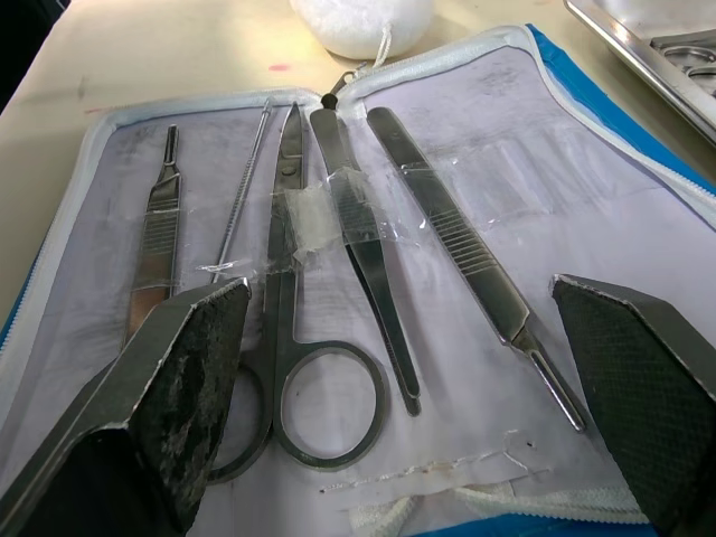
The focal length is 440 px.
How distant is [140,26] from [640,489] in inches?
10.49

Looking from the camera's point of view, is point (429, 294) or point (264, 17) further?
point (264, 17)

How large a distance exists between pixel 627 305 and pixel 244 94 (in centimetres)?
13.7

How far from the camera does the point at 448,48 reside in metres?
0.158

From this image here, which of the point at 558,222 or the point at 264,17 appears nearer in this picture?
the point at 558,222

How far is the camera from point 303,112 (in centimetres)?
15.0

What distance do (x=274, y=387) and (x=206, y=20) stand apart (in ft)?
0.679

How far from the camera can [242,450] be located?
8.2cm

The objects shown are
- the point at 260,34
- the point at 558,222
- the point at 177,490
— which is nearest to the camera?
the point at 177,490

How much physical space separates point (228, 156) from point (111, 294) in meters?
0.056

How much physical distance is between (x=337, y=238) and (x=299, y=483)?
0.188ft

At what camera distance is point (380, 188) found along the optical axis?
0.404 ft

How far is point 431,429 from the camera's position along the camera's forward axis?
84mm

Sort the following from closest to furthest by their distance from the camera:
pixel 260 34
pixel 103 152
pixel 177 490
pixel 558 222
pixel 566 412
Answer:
pixel 177 490, pixel 566 412, pixel 558 222, pixel 103 152, pixel 260 34

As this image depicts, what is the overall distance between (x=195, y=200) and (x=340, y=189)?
42mm

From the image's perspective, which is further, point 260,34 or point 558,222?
point 260,34

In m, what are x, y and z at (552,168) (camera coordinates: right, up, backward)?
(0.053, 0.026, -0.120)

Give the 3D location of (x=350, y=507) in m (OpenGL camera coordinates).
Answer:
(-0.001, -0.043, -0.077)

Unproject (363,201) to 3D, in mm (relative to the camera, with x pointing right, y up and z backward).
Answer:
(1, 17, -119)

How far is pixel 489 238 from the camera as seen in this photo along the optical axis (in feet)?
0.359

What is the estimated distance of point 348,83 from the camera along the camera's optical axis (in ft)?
0.522

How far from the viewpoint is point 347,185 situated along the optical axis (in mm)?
123

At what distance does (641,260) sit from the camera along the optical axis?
99mm
